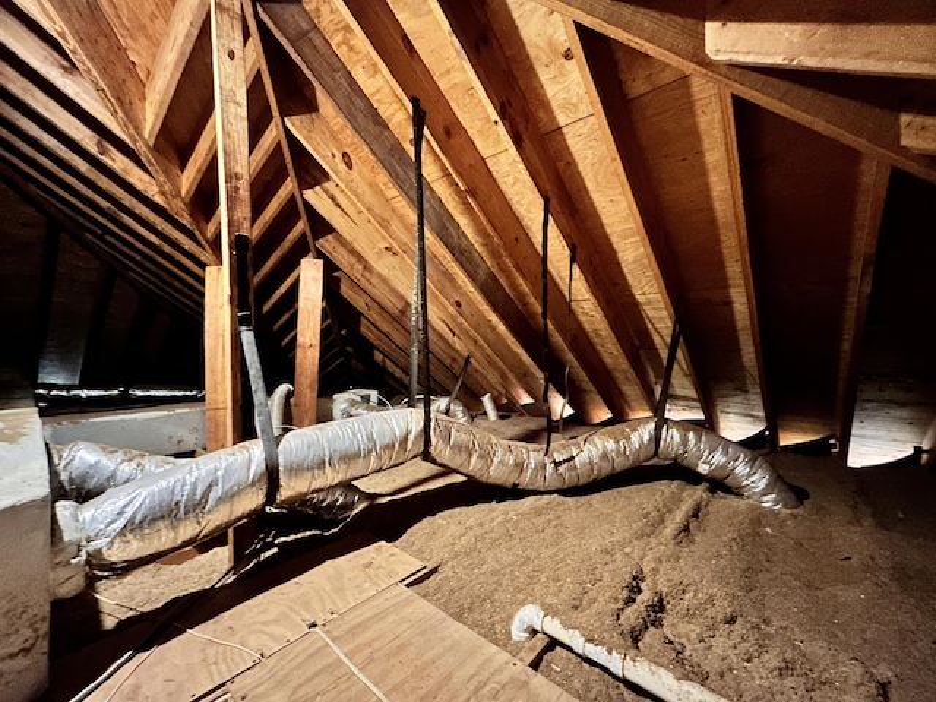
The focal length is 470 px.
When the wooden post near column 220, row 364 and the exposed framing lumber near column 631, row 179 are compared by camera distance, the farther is the wooden post.
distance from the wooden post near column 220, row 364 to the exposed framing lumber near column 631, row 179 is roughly 225.0 cm
